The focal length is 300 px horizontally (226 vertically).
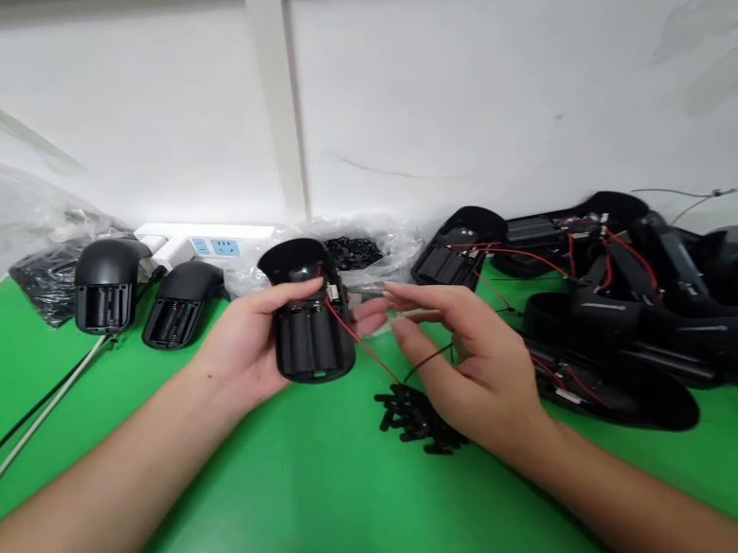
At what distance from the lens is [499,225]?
36.0 centimetres

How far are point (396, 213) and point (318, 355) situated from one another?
0.886ft

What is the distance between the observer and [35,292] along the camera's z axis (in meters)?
0.27

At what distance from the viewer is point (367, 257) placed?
1.216ft

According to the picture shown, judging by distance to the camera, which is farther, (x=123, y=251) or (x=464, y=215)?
(x=464, y=215)

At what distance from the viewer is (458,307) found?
0.662 feet

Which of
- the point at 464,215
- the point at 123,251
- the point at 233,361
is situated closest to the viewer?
the point at 233,361

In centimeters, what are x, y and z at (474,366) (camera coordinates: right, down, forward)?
(6.0, 6.9, 19.5)

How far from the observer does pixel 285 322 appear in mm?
219

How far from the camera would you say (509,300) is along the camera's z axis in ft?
1.17

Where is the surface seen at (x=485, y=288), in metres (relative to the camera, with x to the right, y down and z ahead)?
(0.123, 0.016, 0.359)

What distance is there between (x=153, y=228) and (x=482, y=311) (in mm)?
387

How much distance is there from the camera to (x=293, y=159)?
28.1 cm

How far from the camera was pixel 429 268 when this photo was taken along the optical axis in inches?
12.77

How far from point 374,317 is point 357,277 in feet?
0.28

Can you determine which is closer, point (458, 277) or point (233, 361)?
point (233, 361)

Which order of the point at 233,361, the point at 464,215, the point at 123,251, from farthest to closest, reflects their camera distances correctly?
the point at 464,215 → the point at 123,251 → the point at 233,361

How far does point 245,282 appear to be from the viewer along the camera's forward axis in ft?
0.87

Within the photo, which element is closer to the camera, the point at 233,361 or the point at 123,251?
the point at 233,361

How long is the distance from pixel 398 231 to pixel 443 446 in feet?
0.83

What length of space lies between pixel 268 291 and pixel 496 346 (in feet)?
0.48

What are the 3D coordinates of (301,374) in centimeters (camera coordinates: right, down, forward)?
(-4.5, 8.6, 19.7)

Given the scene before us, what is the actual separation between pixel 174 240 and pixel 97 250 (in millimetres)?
85
